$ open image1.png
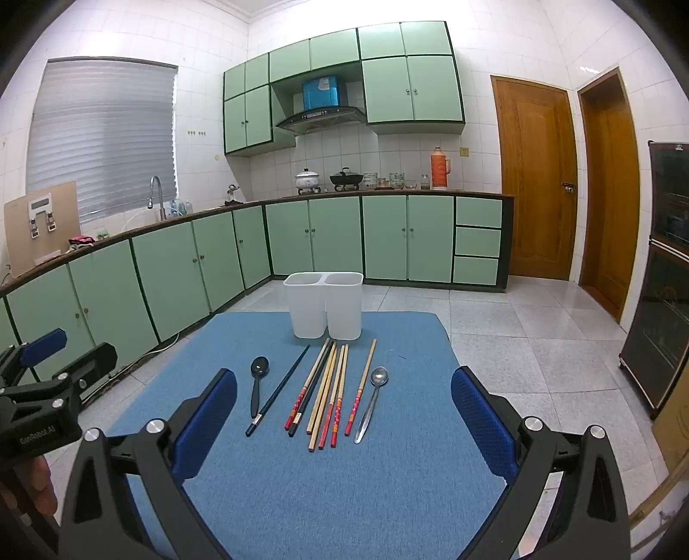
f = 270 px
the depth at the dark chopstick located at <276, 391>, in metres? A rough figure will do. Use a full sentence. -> From where the picture was taken, the dark chopstick located at <276, 391> is about 0.38 m away.
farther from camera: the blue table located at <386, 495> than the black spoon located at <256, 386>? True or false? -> False.
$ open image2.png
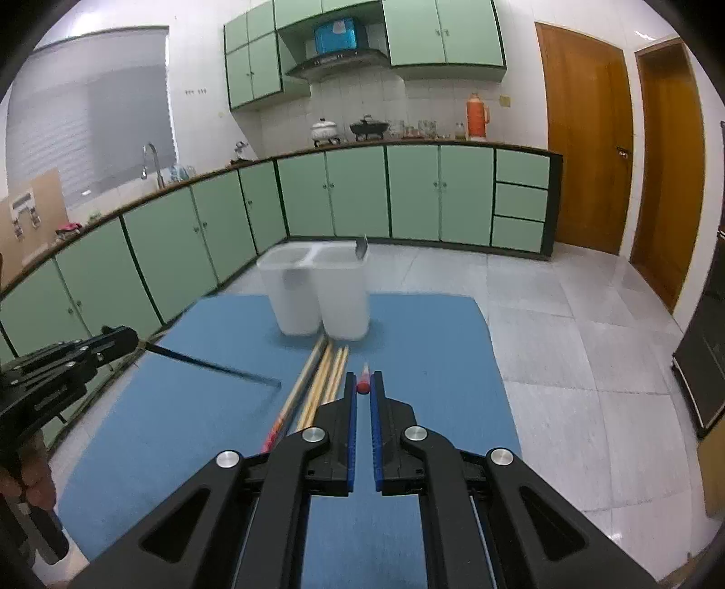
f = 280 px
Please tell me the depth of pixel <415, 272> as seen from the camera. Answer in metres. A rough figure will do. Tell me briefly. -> The distance from the camera to pixel <415, 272> is 1.64 m.
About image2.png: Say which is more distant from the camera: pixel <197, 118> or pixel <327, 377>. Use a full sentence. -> Between pixel <327, 377> and pixel <197, 118>, the one that lies farther from the camera is pixel <197, 118>.
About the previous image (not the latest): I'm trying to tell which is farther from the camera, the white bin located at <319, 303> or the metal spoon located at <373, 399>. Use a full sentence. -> Of the white bin located at <319, 303> and the metal spoon located at <373, 399>, the more remote from the camera is the white bin.
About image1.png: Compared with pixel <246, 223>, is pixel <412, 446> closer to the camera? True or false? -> True.
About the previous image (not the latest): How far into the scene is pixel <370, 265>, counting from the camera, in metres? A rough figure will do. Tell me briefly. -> The z-distance from the camera to pixel <370, 265> is 2.17 m.
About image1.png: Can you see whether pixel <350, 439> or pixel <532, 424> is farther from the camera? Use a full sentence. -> Measured from the camera, the farther of pixel <350, 439> and pixel <532, 424> is pixel <350, 439>.
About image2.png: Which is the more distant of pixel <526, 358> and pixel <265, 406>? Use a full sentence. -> Between pixel <526, 358> and pixel <265, 406>, the one lying at greater depth is pixel <526, 358>.
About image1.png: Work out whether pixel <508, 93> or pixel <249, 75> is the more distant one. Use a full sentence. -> In terms of distance to the camera, between pixel <508, 93> and pixel <249, 75> the larger belongs to pixel <249, 75>.
